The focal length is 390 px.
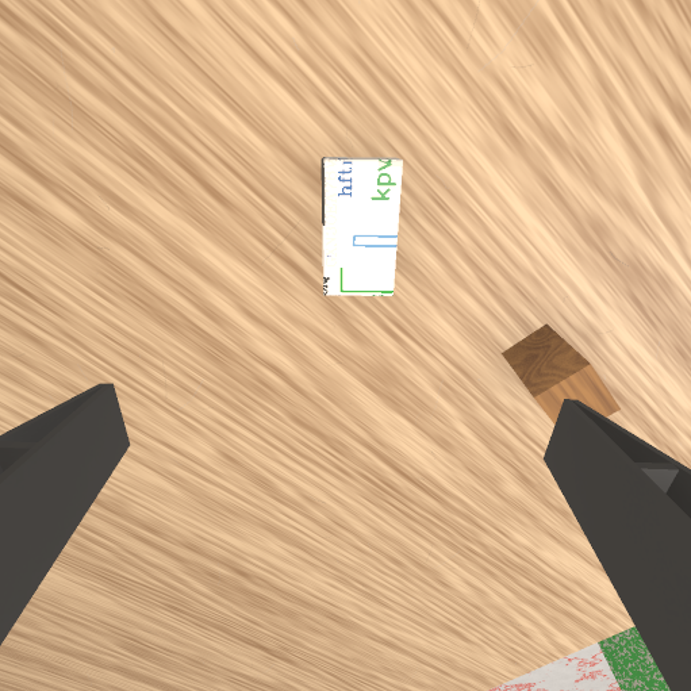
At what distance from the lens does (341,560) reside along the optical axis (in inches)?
13.02

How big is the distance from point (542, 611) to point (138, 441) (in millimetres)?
385

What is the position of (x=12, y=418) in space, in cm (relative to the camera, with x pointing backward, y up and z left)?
(-26.1, -4.8, 22.1)

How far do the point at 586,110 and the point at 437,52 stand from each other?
0.07 metres

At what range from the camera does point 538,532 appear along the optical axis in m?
0.31

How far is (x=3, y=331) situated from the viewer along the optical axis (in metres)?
0.23

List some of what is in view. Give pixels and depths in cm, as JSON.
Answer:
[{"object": "block", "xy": [557, 373], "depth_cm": 19.8}, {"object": "box", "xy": [360, 225], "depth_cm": 17.9}]

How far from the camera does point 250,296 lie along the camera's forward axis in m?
0.22

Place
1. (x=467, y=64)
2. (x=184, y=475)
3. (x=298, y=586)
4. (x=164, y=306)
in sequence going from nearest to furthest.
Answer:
1. (x=467, y=64)
2. (x=164, y=306)
3. (x=184, y=475)
4. (x=298, y=586)

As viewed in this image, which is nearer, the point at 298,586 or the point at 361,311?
the point at 361,311

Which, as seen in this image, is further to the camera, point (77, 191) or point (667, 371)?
point (667, 371)

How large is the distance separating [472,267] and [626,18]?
116 millimetres

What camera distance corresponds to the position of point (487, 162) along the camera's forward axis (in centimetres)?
19.0

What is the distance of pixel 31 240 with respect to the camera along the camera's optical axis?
0.21 meters

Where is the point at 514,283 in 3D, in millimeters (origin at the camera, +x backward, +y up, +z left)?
(-218, 34, -93)

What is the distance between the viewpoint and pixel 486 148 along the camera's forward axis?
0.19 meters

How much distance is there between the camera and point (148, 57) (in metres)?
0.17

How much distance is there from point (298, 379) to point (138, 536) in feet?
0.66
